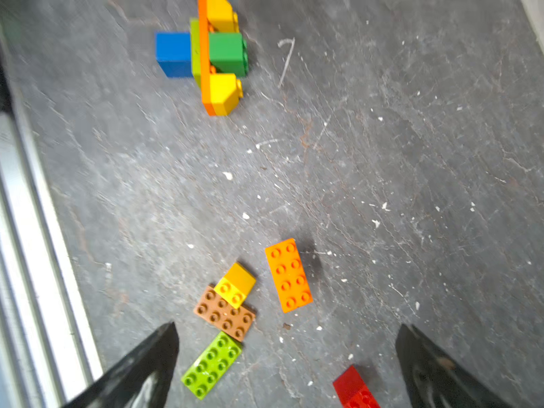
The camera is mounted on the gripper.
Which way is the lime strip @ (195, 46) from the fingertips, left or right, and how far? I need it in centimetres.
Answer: Left: 11 centimetres.
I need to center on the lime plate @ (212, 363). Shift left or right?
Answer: Left.
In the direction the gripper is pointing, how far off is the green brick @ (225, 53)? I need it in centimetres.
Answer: 24 centimetres.
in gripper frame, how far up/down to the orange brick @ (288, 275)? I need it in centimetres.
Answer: Down: 8 centimetres.
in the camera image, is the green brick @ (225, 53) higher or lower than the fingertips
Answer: Higher.
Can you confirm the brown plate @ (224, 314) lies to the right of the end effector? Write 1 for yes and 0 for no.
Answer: 0
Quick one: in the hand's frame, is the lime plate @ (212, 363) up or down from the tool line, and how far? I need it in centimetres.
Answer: Down: 17 centimetres.
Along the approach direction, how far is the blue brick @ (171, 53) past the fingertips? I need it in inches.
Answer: 9 inches.
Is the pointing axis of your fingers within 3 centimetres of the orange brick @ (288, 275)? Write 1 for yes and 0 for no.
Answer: 0
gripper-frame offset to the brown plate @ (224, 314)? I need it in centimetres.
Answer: Left: 8 centimetres, down: 13 centimetres, forward: 12 centimetres.
